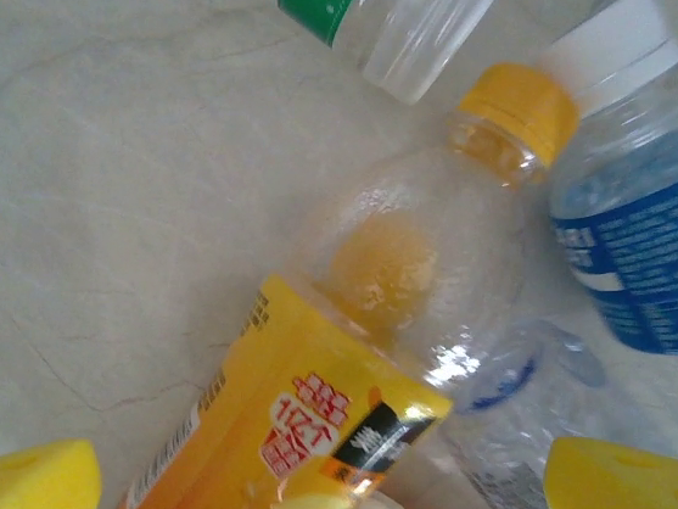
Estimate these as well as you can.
Determine the lateral and vertical displacement of the end effector required to align it with the yellow cap at (519, 104) in the gripper's own frame.
A: left: 51 millimeters / down: 60 millimeters
B: left: 51 millimeters / up: 60 millimeters
C: right: 51 millimeters / up: 60 millimeters
D: right: 51 millimeters / down: 60 millimeters
C: right: 51 millimeters / up: 60 millimeters

Would you say the blue-labelled bottle at (634, 231) is less than 40 millimeters from the gripper's fingertips?
A: No
B: Yes
A: No

Determine whether the orange-labelled bottle at (300, 414) is within 10 millimeters of the end-effector fingertips.
A: No
B: Yes
A: No

In gripper-forward terms, how far away is the yellow cap at (519, 104) from the tips?
A: 62 millimeters
B: 35 millimeters
A: 62 millimeters

